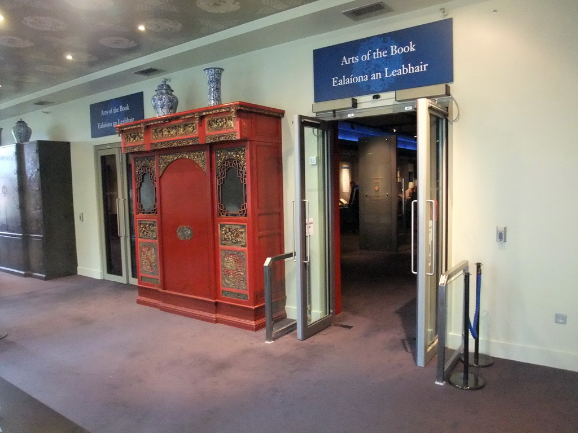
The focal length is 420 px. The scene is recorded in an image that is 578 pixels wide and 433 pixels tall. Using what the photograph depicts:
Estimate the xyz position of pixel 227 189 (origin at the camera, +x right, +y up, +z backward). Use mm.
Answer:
(-673, 301, -4637)

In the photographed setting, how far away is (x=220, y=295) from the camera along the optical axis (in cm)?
477

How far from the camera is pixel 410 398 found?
298 cm

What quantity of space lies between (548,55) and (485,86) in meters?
0.48

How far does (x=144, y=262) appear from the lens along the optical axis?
556 cm

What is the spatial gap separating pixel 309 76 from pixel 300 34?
17.1 inches

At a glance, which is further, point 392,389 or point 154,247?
point 154,247

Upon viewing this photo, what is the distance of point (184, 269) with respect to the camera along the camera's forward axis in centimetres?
508

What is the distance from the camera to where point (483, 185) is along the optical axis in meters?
3.59

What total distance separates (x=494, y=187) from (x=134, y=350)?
11.8 ft

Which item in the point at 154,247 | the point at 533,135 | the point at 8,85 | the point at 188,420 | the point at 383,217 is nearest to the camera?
the point at 188,420

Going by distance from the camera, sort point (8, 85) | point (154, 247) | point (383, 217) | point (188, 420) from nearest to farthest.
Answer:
point (188, 420)
point (154, 247)
point (8, 85)
point (383, 217)

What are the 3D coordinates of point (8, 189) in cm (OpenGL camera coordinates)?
(-515, 49, -773)

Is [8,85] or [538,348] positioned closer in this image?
[538,348]

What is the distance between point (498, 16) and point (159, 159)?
12.7 ft

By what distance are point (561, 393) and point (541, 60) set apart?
2488 millimetres

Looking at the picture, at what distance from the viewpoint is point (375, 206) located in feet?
29.7

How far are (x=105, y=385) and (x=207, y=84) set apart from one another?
3498 mm

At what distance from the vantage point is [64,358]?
391cm

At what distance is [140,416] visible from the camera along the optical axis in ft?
9.46

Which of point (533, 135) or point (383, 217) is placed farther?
point (383, 217)

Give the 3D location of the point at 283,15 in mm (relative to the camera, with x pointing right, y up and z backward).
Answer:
(-52, 1942, -4070)

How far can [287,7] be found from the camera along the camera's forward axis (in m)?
4.01
